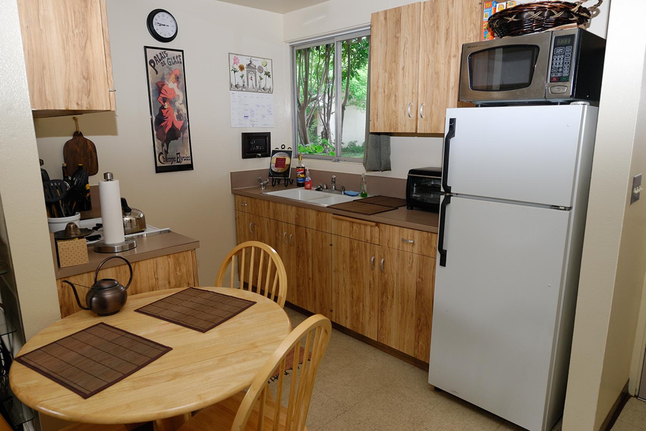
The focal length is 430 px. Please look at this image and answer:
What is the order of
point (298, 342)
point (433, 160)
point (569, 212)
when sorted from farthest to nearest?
point (433, 160) → point (569, 212) → point (298, 342)

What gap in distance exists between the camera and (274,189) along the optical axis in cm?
383

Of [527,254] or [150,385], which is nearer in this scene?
[150,385]

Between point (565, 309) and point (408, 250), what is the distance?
0.87 meters

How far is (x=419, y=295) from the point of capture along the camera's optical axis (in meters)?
2.55

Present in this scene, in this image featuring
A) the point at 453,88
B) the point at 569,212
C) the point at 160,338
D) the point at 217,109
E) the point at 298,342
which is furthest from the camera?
the point at 217,109

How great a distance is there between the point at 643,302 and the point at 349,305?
5.59 ft

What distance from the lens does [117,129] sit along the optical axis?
10.0 ft

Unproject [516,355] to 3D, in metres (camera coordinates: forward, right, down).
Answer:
(2.05, 0.92, 0.66)

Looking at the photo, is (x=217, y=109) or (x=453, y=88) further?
(x=217, y=109)

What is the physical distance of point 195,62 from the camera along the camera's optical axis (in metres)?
3.40

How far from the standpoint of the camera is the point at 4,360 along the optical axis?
1746 mm

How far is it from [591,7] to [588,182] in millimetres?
864

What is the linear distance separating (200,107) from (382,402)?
100 inches

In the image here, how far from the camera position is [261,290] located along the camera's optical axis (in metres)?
3.81

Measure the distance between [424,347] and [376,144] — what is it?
1463 millimetres

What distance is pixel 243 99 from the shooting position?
374cm

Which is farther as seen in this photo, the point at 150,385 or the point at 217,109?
the point at 217,109

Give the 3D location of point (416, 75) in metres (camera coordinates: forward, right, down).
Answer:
(2.65, 0.57, -0.86)

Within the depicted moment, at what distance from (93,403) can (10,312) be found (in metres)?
0.87

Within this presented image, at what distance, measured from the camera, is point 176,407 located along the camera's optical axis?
44.0 inches

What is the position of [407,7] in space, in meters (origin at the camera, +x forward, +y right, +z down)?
(2.64, 0.51, -1.27)

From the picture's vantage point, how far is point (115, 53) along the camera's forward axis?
2994 mm
